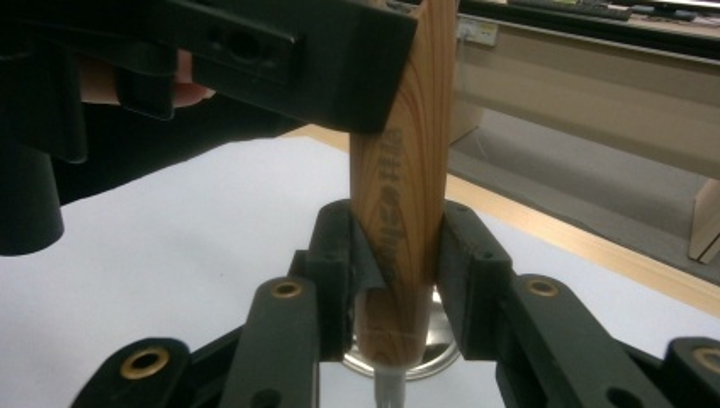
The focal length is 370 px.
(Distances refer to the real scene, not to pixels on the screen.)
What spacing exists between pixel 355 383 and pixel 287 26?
10.96 inches

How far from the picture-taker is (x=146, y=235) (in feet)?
1.301

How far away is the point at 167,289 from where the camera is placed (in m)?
0.343

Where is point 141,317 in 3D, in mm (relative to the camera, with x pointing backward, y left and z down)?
(-318, 189, 98)

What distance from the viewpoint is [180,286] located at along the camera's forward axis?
347 millimetres

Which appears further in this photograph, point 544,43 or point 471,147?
point 471,147

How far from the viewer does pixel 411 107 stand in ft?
0.236

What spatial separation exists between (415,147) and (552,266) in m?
0.397

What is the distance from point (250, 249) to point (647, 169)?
2.382m

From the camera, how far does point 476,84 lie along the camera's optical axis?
1.664m

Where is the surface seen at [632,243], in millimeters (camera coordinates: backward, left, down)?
(-1506, -1123, 166)

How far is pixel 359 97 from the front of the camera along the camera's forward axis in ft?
0.195

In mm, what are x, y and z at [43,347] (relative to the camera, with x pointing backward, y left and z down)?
(-290, 250, 114)

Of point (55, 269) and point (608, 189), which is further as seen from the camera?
point (608, 189)

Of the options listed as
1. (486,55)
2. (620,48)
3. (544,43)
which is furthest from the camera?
(486,55)

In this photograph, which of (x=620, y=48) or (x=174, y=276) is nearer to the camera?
(x=174, y=276)

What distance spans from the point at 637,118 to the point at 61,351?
66.06 inches

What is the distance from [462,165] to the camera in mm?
1928

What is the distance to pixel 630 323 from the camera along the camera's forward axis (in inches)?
13.85

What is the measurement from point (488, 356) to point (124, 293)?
1.179 ft

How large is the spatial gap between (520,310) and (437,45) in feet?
0.165

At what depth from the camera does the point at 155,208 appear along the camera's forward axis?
0.432 m

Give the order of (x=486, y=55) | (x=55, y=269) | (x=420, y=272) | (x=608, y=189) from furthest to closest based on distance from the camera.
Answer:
(x=608, y=189) → (x=486, y=55) → (x=55, y=269) → (x=420, y=272)
